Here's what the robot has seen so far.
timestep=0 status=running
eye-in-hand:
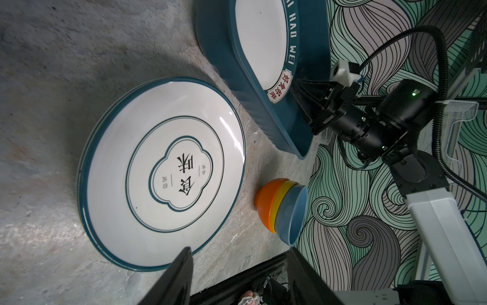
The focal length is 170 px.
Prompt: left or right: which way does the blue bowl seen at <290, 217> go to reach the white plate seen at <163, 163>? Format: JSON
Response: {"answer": "left"}

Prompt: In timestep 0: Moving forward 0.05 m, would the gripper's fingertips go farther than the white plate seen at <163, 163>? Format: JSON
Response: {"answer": false}

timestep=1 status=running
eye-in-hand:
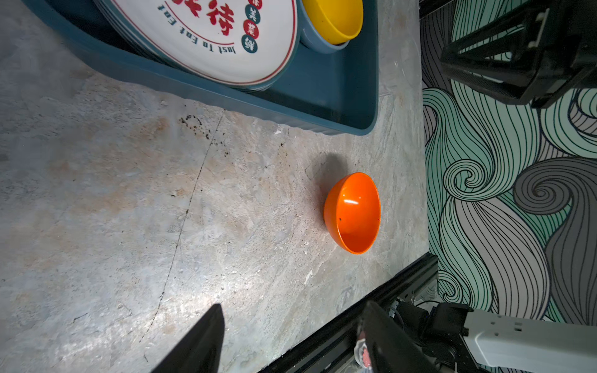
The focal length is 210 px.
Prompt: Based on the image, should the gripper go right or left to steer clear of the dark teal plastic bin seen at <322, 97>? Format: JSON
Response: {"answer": "left"}

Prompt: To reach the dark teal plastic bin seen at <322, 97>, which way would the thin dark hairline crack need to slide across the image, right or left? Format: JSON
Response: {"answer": "right"}

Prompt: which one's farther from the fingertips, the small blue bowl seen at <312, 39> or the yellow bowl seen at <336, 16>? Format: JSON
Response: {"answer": "yellow bowl"}

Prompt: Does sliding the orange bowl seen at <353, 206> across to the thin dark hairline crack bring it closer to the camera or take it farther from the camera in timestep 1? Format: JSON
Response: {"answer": "closer"}

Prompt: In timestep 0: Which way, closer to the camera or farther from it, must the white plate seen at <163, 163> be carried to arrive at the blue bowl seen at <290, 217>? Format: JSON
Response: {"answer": "farther"}

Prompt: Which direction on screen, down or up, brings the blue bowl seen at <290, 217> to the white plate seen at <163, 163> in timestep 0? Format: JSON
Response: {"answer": "up"}

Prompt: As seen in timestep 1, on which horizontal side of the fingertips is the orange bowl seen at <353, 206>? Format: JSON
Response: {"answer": "right"}

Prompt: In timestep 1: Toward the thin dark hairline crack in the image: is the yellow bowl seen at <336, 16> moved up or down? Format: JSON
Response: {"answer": "down"}

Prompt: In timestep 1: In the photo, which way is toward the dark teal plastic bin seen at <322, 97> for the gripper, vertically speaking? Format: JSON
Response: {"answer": "up"}

